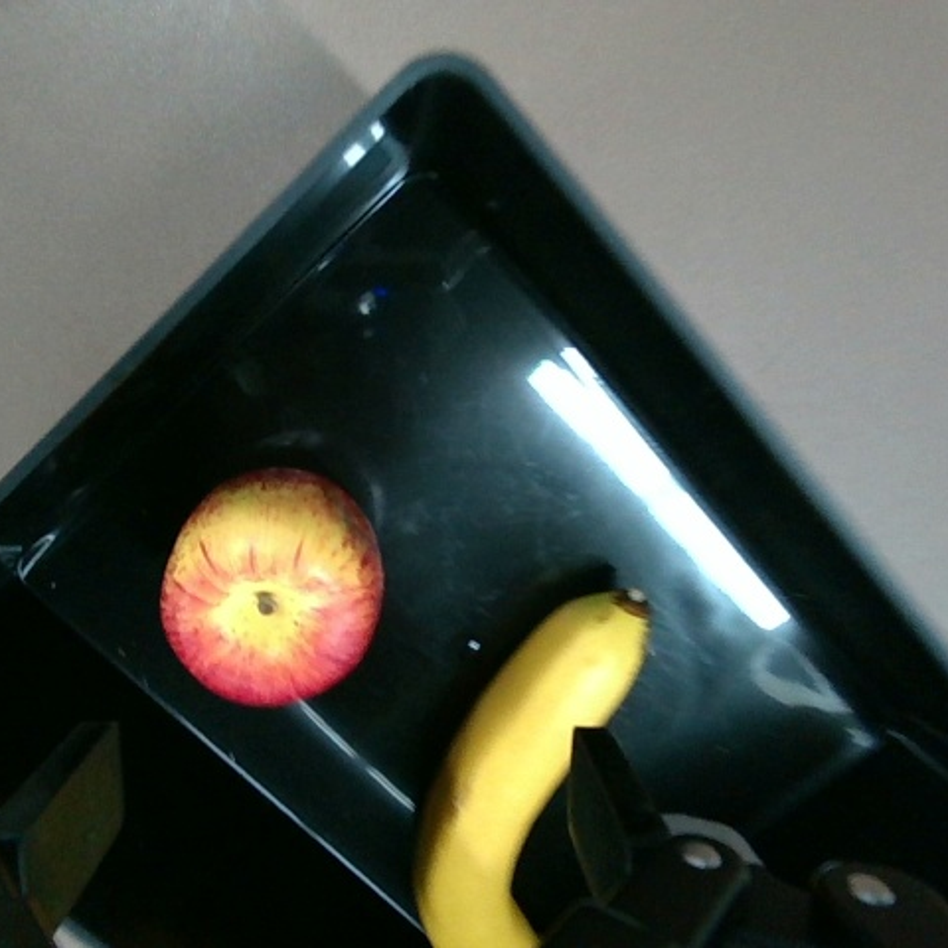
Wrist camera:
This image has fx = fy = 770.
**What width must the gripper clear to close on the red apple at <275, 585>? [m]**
0.067 metres

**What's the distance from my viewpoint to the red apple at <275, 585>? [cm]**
22.0 centimetres

